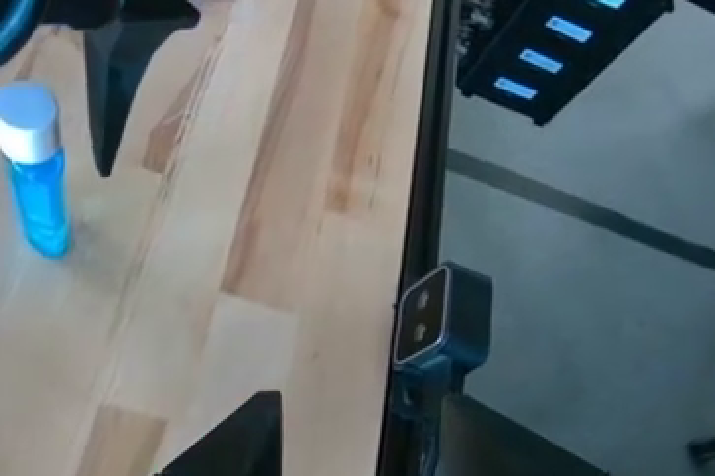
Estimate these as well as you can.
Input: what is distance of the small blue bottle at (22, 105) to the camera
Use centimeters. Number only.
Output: 22.3
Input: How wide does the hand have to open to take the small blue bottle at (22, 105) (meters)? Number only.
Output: 0.021
